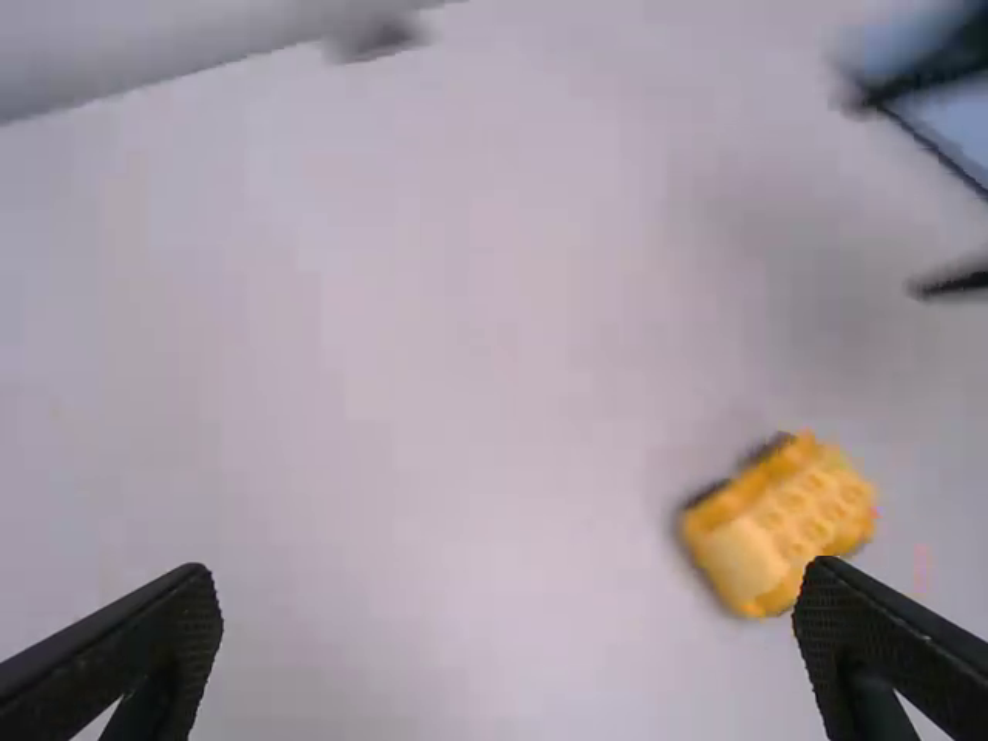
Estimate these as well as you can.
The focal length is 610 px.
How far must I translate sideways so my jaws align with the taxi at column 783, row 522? Right: 125 mm
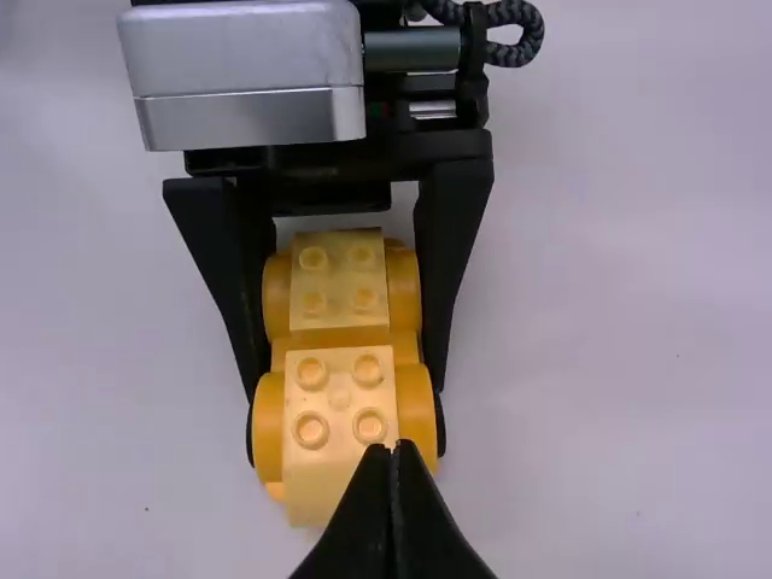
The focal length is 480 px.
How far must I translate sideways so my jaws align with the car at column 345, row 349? Left: 14 mm
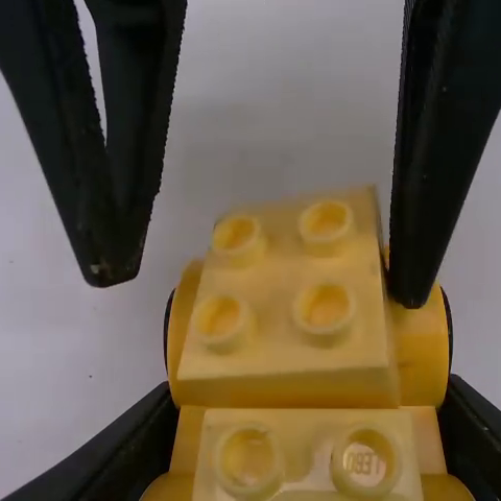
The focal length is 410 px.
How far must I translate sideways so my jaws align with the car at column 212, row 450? Left: 15 mm
